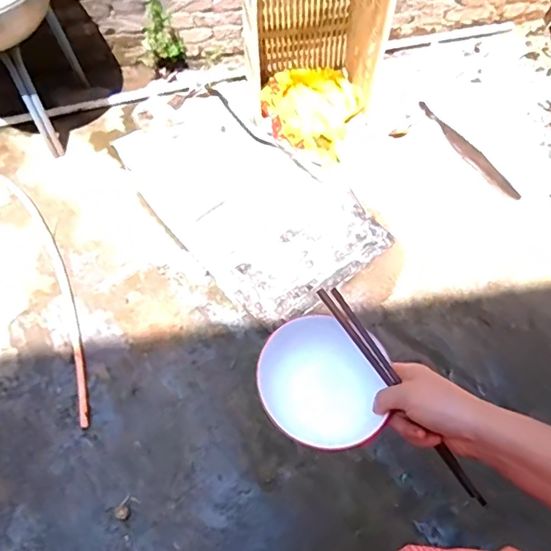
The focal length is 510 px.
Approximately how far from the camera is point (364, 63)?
1.662 m

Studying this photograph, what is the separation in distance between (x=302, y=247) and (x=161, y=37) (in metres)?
0.857

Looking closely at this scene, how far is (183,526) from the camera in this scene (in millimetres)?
1227

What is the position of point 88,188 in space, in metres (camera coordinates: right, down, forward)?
(-0.607, -0.281, 1.661)

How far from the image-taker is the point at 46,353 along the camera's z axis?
1.404 m

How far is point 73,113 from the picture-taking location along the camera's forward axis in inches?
69.76

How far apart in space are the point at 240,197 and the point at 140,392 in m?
0.676

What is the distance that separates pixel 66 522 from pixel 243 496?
424mm

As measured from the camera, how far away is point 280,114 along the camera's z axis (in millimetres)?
1724

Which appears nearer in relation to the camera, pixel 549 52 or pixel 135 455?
pixel 135 455

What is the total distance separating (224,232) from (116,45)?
2.687ft

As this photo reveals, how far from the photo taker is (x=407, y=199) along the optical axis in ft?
5.892

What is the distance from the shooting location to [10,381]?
1.362 metres

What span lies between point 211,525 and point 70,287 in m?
0.770

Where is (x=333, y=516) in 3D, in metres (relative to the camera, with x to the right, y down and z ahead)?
(0.136, 0.569, 1.213)

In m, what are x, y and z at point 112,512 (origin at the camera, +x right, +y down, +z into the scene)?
(-0.393, 0.571, 1.227)

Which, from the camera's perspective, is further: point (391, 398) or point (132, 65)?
point (132, 65)

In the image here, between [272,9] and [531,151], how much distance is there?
0.989m

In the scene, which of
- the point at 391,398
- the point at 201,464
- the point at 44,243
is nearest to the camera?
the point at 391,398

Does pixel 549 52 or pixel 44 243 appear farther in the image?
pixel 549 52

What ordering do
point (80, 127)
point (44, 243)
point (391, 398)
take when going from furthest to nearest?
point (80, 127) → point (44, 243) → point (391, 398)

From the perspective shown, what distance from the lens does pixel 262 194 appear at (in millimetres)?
1654

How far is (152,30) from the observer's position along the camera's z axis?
1696mm
